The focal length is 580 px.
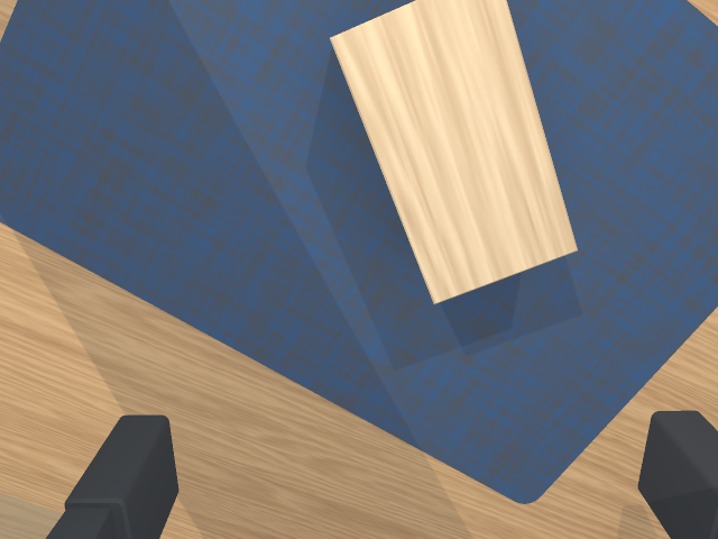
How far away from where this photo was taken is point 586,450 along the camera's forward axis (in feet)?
1.019

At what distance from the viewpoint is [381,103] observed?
19.2 cm

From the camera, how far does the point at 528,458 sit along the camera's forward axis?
0.310 metres

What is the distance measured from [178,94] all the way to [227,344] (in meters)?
0.117

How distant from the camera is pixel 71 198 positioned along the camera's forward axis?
256 mm

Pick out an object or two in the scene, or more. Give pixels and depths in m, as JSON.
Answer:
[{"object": "block", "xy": [458, 140], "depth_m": 0.196}]

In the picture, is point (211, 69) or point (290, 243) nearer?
point (211, 69)

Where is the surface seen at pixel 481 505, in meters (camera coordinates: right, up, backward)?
(0.068, -0.131, -0.322)

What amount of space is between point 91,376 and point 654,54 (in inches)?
11.71

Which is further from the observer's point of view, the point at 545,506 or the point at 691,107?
the point at 545,506

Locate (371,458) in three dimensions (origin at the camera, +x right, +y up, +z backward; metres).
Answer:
(0.007, -0.101, -0.309)

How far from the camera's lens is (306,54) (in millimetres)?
238

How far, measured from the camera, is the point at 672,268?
27.4 cm

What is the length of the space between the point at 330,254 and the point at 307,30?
0.096m

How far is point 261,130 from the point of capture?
0.248m

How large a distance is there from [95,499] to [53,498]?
0.887 feet

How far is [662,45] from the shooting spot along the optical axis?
0.786 feet

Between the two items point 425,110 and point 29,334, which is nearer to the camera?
point 425,110
